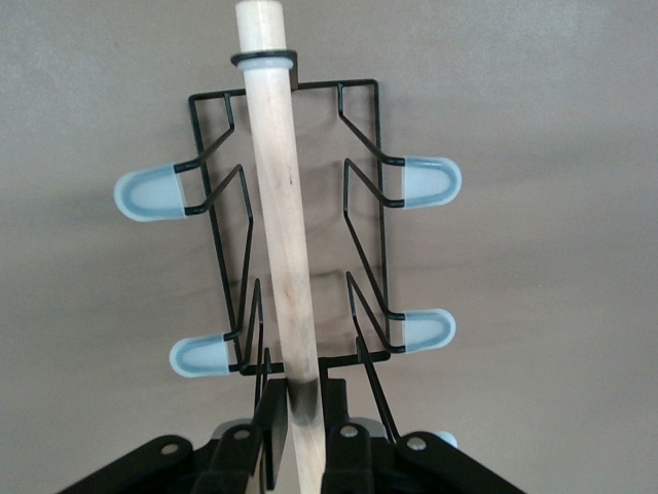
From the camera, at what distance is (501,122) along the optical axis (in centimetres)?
29.7

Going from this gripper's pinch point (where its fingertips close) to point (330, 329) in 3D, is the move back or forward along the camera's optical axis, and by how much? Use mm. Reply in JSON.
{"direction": "forward", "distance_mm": 181}

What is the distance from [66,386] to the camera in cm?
34.4

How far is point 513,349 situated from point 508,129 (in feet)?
0.649

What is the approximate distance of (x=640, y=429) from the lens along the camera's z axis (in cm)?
41.2

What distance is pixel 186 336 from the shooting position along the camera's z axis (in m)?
0.337

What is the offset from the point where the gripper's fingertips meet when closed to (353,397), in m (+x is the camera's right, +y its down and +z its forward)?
(0.030, 0.074, 0.207)

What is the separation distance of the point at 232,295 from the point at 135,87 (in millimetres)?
168

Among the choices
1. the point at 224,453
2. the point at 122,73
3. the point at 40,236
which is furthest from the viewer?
the point at 40,236

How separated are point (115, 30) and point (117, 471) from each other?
0.270 meters

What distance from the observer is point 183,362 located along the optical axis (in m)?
0.169

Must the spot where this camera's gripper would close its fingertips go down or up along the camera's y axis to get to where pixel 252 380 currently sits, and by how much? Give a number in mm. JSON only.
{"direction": "down", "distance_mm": 53}

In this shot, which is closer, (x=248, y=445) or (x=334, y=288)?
(x=248, y=445)

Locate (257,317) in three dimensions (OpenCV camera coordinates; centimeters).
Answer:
(-6.3, 5.6, 33.8)

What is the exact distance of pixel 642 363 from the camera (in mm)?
383

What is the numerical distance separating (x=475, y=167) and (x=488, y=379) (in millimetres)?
202

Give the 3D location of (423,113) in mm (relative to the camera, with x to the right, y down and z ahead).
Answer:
(66, -101, 291)

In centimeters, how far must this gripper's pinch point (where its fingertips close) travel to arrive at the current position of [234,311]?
18.2

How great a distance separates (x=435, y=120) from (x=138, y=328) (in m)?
0.290

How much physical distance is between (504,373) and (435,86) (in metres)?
0.265

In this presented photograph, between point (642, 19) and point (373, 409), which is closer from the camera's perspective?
point (642, 19)

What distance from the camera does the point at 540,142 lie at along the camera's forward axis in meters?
0.304

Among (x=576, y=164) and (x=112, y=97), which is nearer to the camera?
(x=112, y=97)

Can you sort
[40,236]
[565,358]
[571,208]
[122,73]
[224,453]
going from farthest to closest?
1. [565,358]
2. [571,208]
3. [40,236]
4. [122,73]
5. [224,453]

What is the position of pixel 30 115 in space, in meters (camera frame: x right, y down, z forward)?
(-0.208, -0.093, 0.272)

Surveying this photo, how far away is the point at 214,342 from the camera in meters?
0.170

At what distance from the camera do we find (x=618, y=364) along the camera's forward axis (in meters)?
0.381
